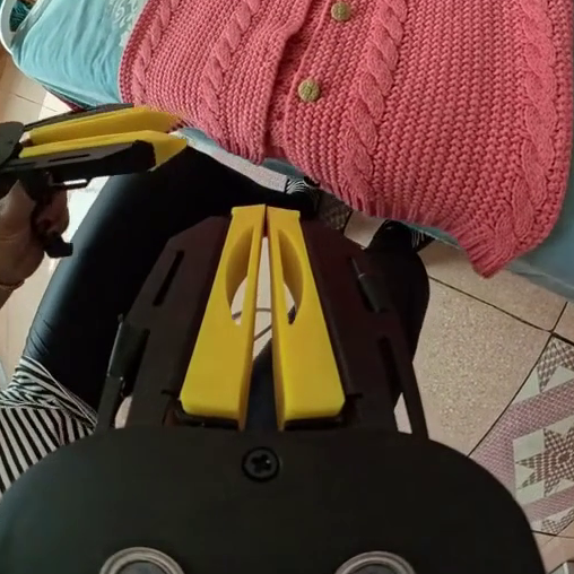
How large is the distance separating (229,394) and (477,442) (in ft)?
3.31

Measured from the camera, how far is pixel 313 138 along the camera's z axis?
0.842 ft

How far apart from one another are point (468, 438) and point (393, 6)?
1001 mm

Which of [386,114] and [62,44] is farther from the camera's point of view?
[62,44]

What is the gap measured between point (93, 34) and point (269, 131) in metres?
0.39

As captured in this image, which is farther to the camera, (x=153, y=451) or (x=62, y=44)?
(x=62, y=44)

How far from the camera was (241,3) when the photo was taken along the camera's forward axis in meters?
0.24

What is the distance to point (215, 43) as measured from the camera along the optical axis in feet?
0.84

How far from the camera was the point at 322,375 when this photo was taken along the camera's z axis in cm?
7.2

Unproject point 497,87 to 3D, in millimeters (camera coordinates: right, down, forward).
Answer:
(179, -151, 192)

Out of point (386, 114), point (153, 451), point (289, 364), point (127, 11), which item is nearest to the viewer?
point (153, 451)

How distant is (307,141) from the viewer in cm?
26.1

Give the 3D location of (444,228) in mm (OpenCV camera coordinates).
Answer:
(146, -48, 268)

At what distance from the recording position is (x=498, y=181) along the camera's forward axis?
210 mm

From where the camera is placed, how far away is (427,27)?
0.647 feet

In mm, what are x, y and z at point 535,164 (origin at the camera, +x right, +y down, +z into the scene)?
(195, -82, 189)

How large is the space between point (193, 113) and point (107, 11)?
304mm

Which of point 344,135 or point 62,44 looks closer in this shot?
point 344,135

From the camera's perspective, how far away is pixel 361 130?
0.23m

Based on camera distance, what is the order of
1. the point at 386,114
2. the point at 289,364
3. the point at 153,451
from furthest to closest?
the point at 386,114
the point at 289,364
the point at 153,451

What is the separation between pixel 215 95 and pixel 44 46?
1.693 ft

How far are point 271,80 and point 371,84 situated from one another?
0.09 m

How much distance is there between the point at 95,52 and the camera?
0.34 metres
